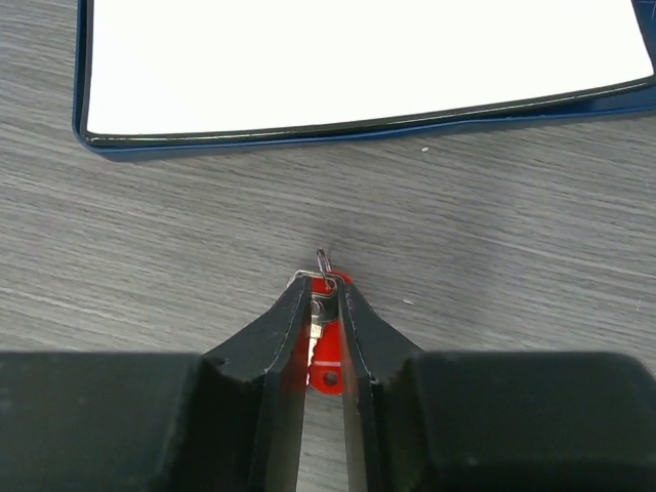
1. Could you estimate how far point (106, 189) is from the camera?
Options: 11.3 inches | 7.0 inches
7.0 inches
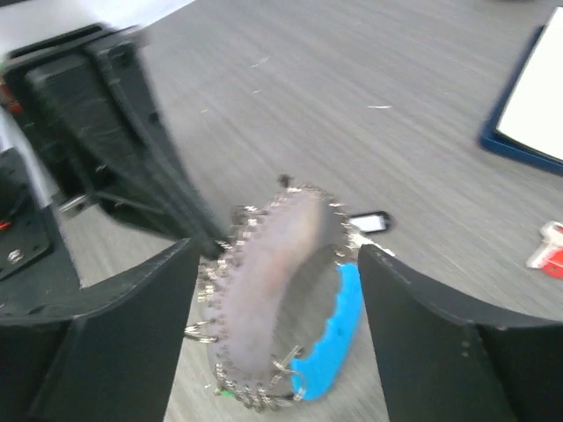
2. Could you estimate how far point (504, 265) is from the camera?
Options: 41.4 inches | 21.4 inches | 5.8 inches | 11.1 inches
11.1 inches
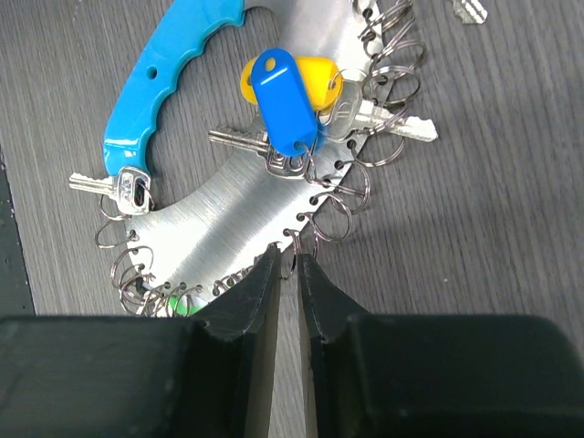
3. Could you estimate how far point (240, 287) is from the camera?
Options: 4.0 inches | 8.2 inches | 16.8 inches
4.0 inches
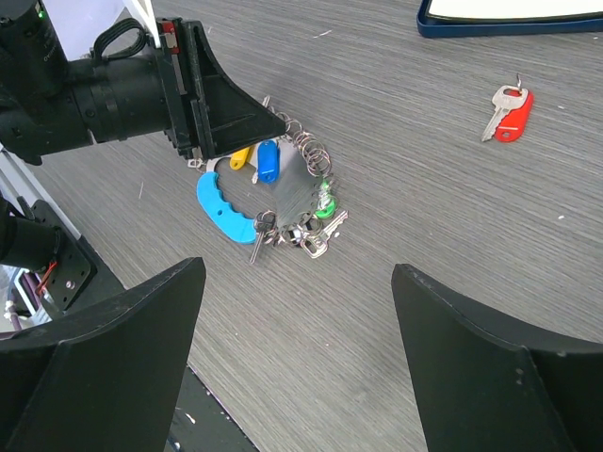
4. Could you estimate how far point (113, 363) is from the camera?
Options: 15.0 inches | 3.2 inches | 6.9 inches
3.2 inches
